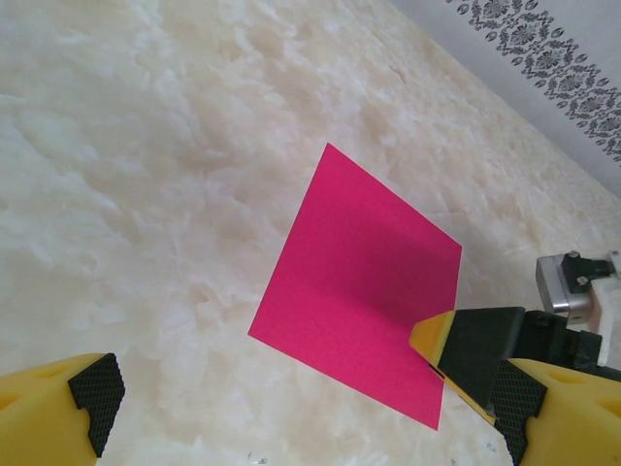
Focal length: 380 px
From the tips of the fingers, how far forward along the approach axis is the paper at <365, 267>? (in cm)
Roughly 21.6 cm ahead of the tips.
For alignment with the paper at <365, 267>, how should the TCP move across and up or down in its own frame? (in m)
The sideways and vertical offset from the gripper's axis to the paper at <365, 267> is 0.050 m to the right and 0.097 m down.
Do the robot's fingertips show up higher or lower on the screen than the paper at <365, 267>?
The robot's fingertips are lower in the photo.
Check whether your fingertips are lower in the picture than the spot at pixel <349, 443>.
No.
